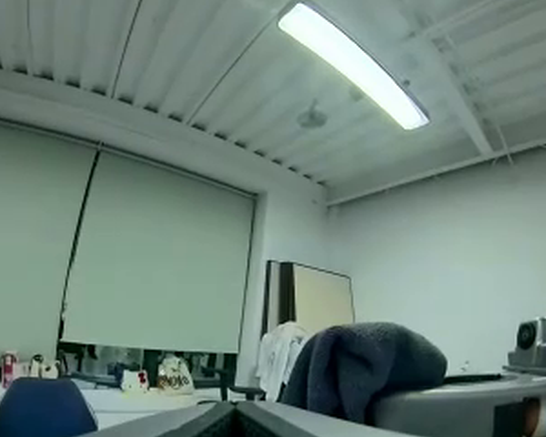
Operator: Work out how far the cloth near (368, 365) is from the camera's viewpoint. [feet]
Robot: ~0.4 feet.
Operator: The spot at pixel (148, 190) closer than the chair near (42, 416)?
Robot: Nope.
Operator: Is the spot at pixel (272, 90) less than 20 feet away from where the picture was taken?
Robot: Yep.
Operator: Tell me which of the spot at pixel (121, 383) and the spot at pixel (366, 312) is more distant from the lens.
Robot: The spot at pixel (366, 312).
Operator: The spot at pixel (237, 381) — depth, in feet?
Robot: ~8.2 feet.
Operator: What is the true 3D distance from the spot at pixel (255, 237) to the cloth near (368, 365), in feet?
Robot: ~9.6 feet.
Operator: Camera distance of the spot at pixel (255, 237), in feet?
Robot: ~9.9 feet.
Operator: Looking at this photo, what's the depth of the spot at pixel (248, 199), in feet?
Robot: ~10.4 feet.
